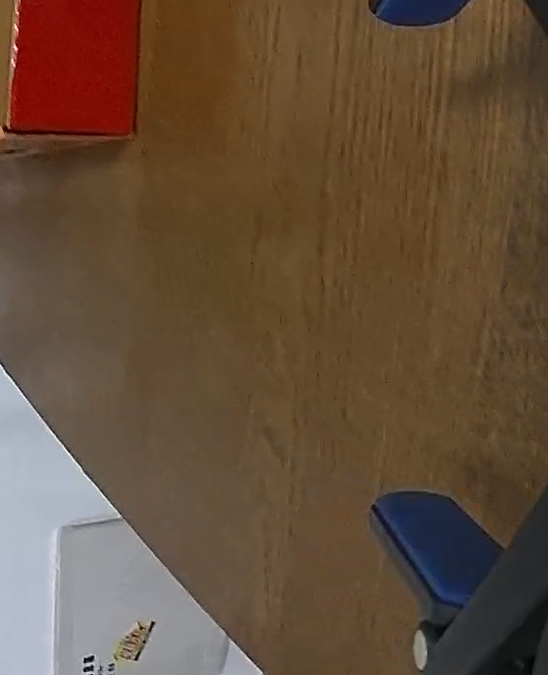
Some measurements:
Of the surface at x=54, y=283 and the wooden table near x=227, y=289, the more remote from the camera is the surface at x=54, y=283.
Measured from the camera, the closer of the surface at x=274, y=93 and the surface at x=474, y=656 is the surface at x=474, y=656.
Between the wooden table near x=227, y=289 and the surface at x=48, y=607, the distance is 90.4cm.
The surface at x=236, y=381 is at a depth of 31.3cm.
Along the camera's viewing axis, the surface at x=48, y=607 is 103.6cm out.
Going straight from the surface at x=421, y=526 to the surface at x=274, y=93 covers 19.8cm.
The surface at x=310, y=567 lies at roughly 28.0cm from the camera.
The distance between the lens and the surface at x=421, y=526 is 12.9cm.
